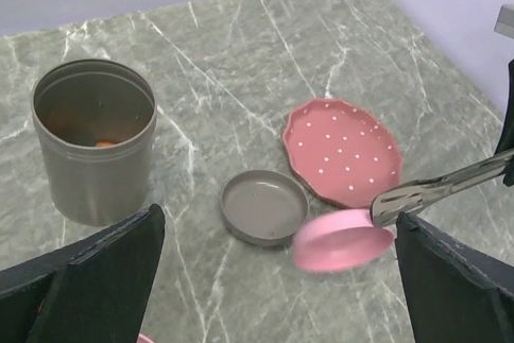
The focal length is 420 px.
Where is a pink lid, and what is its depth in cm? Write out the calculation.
Location: (340, 241)
Edge pixels: (293, 250), (390, 230)
Size in the image = sqrt((390 - 293)^2 + (250 - 230)^2) = 99 px
Real size ≈ 10.6 cm
Distance from the camera = focal length * real size / size in the image = 420 * 10.6 / 99 = 45.0 cm
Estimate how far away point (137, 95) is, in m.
0.42
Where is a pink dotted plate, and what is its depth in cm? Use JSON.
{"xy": [344, 156], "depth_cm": 63.9}
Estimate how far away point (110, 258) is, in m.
0.11
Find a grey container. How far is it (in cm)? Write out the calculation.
Location: (89, 103)
Edge pixels: (93, 59), (93, 225)
Size in the image = 225 - 59 = 166 px
Real size ≈ 18.0 cm
Distance from the camera = focal length * real size / size in the image = 420 * 18.0 / 166 = 45.5 cm
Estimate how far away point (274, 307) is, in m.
0.49
